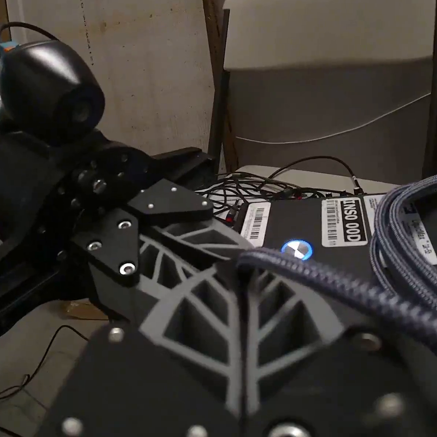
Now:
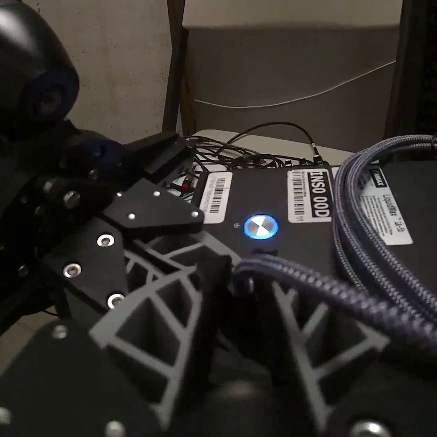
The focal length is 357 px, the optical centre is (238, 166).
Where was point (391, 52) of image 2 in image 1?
[426, 84]
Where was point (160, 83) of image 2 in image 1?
[203, 123]
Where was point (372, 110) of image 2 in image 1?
[414, 141]
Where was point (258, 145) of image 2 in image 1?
[299, 179]
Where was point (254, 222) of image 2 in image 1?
[290, 246]
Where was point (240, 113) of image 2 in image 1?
[280, 149]
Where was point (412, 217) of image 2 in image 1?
out of view
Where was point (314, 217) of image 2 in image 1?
[346, 242]
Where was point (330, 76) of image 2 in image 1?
[369, 110]
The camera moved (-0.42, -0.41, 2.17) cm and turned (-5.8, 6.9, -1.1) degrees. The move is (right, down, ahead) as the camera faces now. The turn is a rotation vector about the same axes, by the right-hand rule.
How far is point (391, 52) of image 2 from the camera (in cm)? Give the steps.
Same point in image 1: (426, 84)
Lens distortion: too large to triangulate
Depth by eye ≈ 97.8 cm
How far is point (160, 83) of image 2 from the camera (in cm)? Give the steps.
Same point in image 1: (203, 123)
Lens distortion: small
Without the rotation = (203, 123) rotated by (5.8, -6.9, 1.1) degrees = (159, 83)
Disparity in x = 159 − 160 = -1 px, too small to triangulate
Depth by eye ≈ 86.6 cm
